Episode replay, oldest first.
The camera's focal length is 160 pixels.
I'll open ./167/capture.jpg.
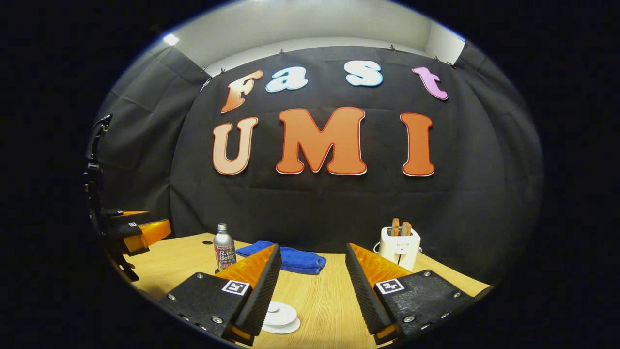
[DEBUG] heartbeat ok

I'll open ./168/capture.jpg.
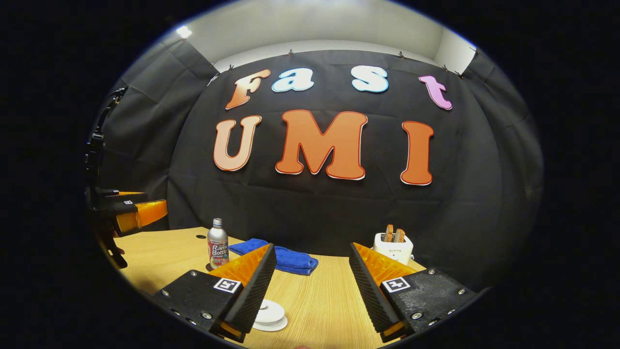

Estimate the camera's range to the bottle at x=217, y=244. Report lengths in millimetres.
323
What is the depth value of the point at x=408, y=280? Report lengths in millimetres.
54
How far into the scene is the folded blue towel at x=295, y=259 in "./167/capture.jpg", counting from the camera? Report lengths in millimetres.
483
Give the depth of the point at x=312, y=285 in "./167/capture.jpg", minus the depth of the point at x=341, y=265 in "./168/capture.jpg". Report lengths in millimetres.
-152
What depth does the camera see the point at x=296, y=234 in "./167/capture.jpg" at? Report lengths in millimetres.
605
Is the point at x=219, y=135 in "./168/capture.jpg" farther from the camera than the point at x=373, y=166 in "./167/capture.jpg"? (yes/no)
Yes
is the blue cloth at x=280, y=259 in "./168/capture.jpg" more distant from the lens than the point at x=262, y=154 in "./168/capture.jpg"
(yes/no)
No
